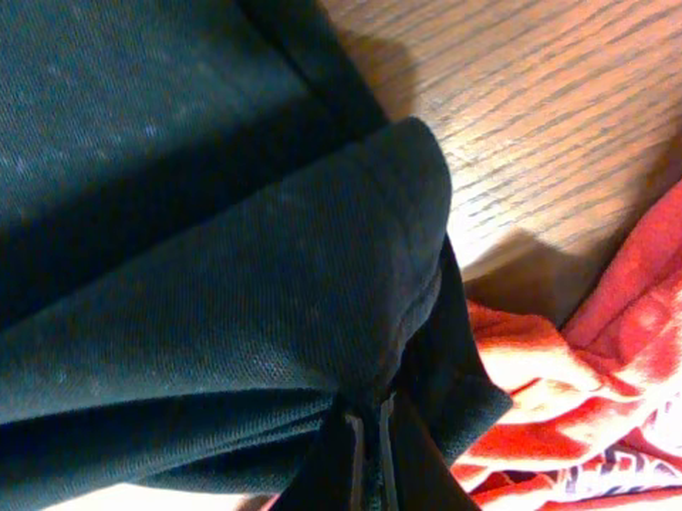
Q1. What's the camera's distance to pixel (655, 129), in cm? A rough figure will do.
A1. About 13 cm.

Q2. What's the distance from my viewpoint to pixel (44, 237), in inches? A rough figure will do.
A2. About 5 in.

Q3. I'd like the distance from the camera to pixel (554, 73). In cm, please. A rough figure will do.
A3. About 12 cm.

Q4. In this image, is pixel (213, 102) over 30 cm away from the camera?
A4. Nope.

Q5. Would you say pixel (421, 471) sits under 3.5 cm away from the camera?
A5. Nope.

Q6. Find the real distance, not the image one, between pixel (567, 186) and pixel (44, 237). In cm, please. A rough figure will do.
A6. About 15 cm.

